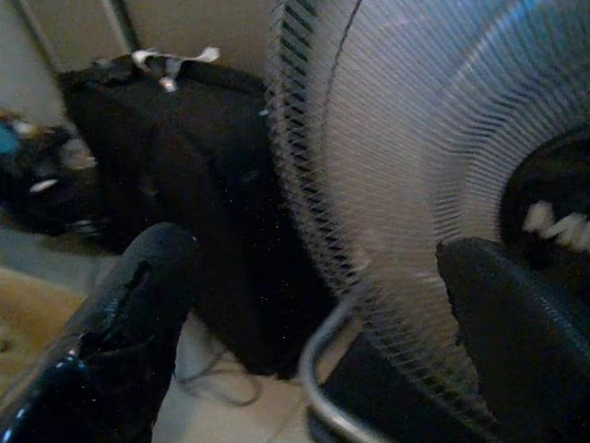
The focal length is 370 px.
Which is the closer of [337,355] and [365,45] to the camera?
[365,45]

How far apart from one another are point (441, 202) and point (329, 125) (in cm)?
9.0

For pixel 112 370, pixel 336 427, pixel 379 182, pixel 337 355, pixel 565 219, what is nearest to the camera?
pixel 112 370

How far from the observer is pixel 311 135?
0.273m

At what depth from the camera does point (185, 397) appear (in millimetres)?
800

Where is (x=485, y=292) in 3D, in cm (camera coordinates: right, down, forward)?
(4.2, 1.6, 8.2)

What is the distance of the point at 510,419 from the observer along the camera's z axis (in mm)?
74

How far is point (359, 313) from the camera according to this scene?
0.325 meters

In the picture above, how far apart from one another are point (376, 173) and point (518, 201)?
0.091 meters

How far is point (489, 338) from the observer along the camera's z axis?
0.266 ft

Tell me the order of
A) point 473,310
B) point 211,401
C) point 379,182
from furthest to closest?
point 211,401
point 379,182
point 473,310

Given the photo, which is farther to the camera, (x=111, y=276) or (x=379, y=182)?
(x=379, y=182)

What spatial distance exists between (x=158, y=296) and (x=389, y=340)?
10.88 inches

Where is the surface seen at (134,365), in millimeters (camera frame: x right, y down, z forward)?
(-28, 26, 64)

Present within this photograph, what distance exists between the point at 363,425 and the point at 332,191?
24.4cm

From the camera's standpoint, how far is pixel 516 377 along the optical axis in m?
0.073

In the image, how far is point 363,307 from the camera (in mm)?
320

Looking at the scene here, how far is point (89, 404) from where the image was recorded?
57mm

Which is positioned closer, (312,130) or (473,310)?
(473,310)

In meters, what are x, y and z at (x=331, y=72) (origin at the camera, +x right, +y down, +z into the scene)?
(0.022, -0.092, 0.237)

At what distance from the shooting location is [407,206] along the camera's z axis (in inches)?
9.56

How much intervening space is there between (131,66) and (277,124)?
2.022ft
